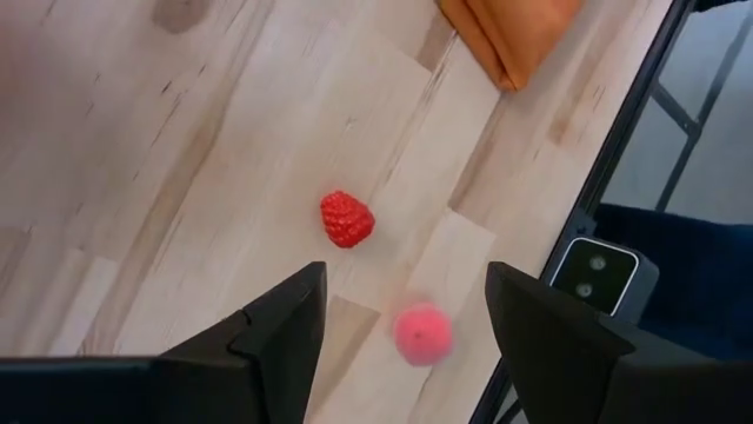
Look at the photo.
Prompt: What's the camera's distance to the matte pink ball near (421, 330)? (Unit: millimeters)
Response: Roughly 200 mm.

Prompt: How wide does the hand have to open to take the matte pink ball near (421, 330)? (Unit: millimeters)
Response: Roughly 32 mm.

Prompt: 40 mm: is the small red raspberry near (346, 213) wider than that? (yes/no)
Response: No.

